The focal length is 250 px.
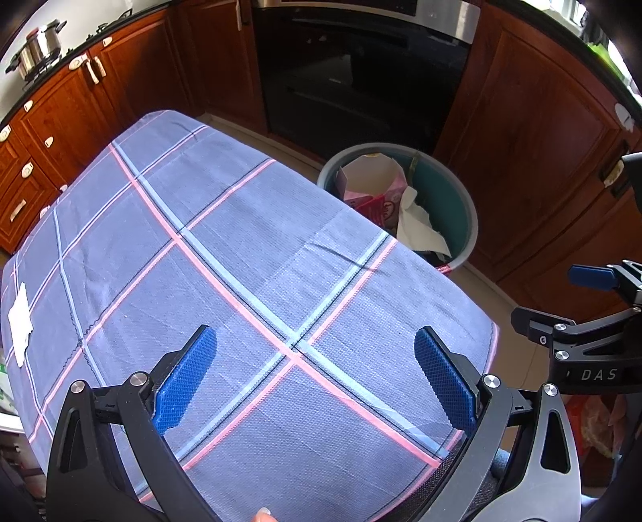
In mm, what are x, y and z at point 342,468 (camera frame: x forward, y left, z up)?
(133, -20, -150)

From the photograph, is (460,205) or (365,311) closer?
(365,311)

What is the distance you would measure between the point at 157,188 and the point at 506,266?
0.783m

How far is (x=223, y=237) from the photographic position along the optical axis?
8.65 inches

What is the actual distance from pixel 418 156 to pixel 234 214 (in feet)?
0.971

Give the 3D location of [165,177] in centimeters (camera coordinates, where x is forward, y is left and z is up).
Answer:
(26.1, 18.9, 10.7)

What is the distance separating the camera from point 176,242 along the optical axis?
0.715 feet

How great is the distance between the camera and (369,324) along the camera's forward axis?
18.4 cm

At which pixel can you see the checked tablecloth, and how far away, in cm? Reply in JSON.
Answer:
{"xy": [240, 261], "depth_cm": 20.8}

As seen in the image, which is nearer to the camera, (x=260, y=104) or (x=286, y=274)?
(x=286, y=274)

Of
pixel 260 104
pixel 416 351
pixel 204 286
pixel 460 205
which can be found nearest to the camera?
pixel 416 351

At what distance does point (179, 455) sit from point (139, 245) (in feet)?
0.685

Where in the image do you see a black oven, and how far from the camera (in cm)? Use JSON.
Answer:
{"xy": [353, 72], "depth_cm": 44.7}

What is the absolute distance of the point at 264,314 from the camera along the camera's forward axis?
18.8cm

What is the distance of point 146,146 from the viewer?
300 millimetres

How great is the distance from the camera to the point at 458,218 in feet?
1.074

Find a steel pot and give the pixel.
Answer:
(38,43)

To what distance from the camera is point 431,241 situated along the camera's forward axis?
12.42 inches

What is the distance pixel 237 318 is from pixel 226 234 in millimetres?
82

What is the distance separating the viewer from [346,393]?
160mm
